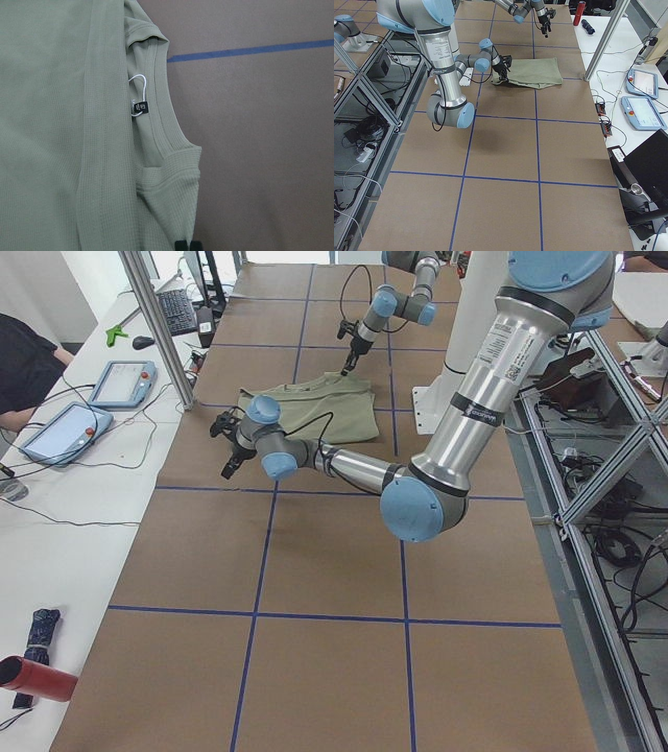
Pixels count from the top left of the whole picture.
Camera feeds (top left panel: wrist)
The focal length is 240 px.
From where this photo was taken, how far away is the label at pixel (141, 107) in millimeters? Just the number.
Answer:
246
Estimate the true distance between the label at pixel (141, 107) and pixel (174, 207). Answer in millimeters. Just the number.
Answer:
111
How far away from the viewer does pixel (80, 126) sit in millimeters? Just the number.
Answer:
252
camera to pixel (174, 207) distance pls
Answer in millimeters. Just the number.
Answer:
172
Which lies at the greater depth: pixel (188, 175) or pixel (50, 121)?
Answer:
pixel (50, 121)
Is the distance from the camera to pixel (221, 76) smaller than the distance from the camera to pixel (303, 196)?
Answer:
no
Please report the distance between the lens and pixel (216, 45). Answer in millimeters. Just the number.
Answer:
298
